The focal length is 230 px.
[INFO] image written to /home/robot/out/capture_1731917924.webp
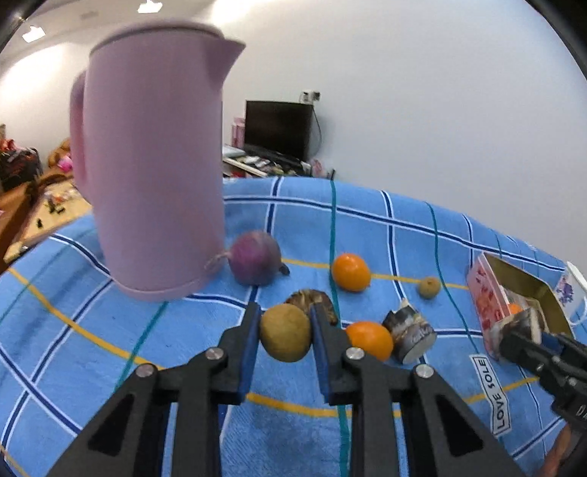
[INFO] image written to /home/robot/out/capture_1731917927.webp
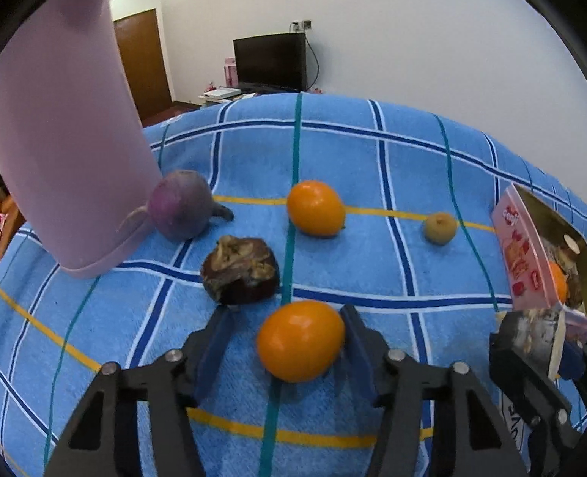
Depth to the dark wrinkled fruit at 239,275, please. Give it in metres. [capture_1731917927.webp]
0.110 meters
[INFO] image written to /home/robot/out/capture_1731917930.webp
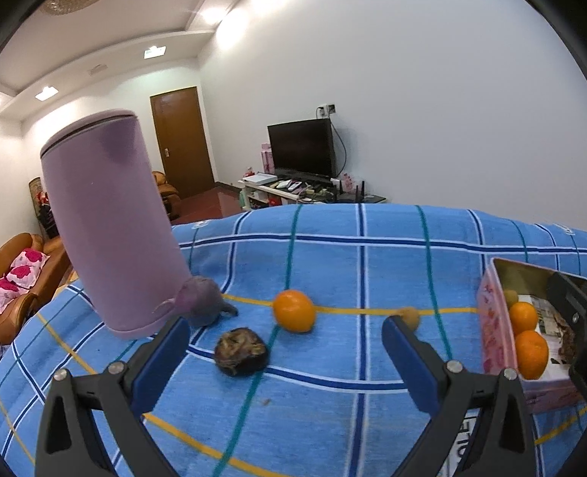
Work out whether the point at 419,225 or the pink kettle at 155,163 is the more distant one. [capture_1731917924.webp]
The point at 419,225
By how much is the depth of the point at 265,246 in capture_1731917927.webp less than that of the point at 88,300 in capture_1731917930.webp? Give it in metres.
0.099 meters
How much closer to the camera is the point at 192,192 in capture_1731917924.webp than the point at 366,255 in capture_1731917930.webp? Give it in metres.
0.081 meters
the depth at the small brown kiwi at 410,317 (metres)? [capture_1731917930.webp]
0.171 meters
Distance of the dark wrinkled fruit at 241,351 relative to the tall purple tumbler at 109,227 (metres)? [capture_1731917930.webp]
0.159 meters
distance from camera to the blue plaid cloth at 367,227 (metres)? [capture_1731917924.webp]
0.289 meters
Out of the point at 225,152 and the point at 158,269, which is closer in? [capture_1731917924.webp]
The point at 158,269
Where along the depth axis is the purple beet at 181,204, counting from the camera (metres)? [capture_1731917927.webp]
0.135 meters
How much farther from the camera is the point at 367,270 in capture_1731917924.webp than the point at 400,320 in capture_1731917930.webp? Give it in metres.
0.130 meters
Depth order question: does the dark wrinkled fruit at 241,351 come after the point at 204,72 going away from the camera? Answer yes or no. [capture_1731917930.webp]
No
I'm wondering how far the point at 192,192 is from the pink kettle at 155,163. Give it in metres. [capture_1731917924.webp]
0.038 meters
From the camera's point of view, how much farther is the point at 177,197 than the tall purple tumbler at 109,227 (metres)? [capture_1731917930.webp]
2.767 meters
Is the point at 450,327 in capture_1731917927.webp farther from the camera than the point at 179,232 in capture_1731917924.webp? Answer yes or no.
No
